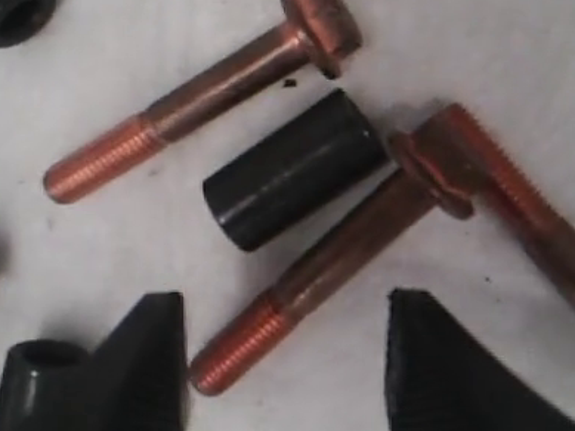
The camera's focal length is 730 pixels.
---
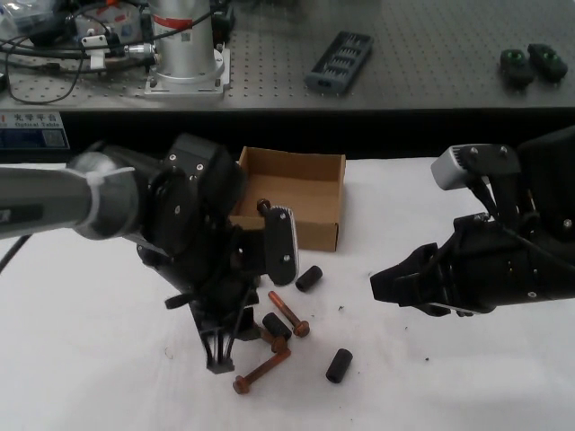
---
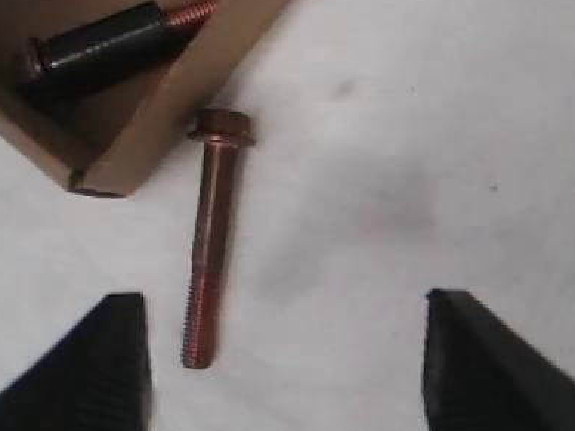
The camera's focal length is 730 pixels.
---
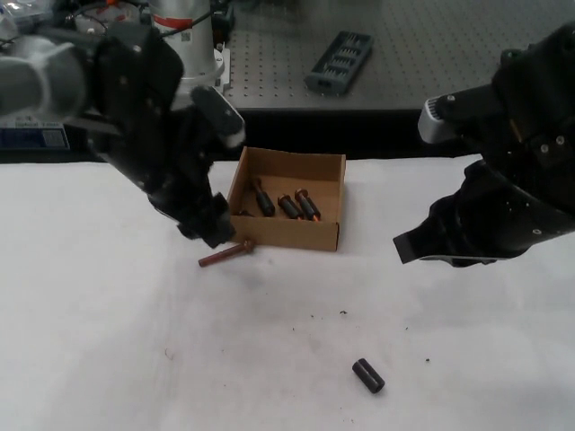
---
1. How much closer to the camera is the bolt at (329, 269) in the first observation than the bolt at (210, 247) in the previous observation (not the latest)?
72 mm
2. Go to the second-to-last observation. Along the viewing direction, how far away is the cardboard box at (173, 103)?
approximately 197 mm
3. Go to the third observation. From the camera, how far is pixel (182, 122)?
approximately 215 mm
